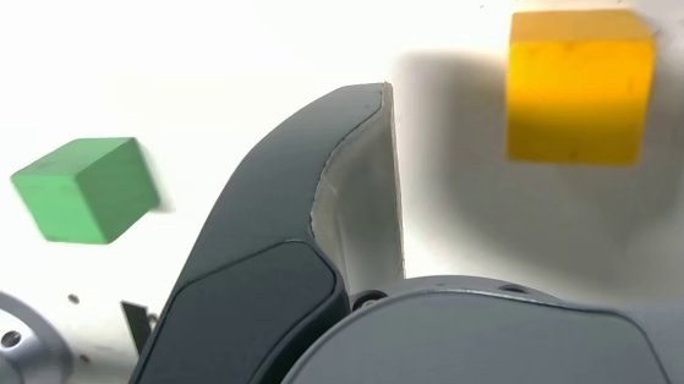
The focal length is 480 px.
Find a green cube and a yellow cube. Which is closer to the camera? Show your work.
Green cube: at (86, 188), depth ≈ 21.9 cm
Yellow cube: at (578, 84), depth ≈ 13.9 cm
Compare the depths: 13.9 < 21.9
Closer: yellow cube
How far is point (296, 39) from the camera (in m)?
0.201
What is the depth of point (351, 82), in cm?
20.3
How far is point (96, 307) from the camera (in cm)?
32.7
